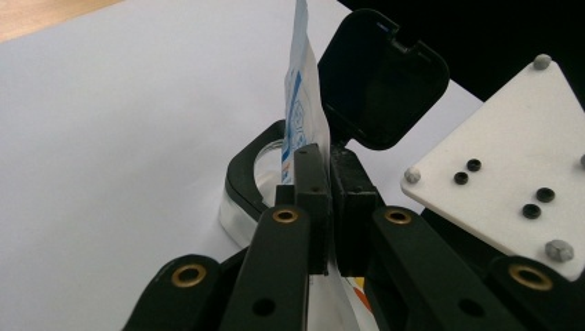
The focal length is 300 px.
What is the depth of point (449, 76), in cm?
16.4
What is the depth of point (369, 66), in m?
0.181
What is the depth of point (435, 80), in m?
0.166
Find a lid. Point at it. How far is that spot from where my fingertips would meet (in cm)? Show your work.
Where the fingertips would meet: at (319, 182), depth ≈ 11.2 cm
Lid: at (382, 76), depth ≈ 17.9 cm
Forward = object depth - fingertip depth = 17.9 - 11.2 = 6.7 cm
Right of the fingertips ≈ 4.4 cm
Down from the fingertips ≈ -6.0 cm
Total distance = √(forward² + right² + down²) = √(6.7² + 4.4² + (-6.0)²) = 10.0 cm
